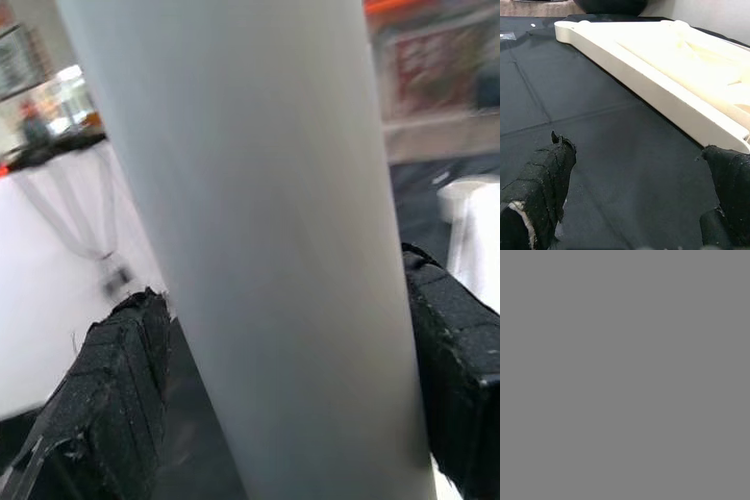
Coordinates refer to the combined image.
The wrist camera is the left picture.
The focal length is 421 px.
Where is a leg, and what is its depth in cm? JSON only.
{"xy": [248, 208], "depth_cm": 5.4}
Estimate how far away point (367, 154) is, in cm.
5.6
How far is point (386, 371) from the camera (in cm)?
6.2
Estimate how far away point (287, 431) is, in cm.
6.7
